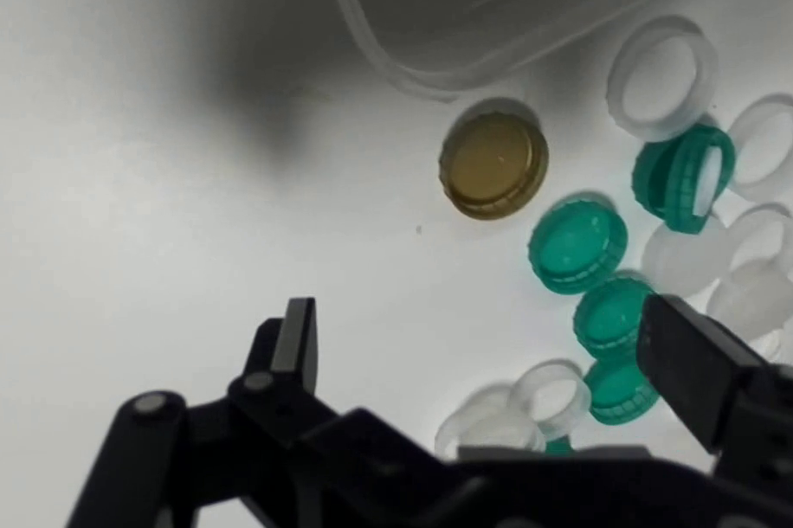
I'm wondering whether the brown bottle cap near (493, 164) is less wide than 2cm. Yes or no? no
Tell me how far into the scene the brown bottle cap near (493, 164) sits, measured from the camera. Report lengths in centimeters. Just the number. 22.3
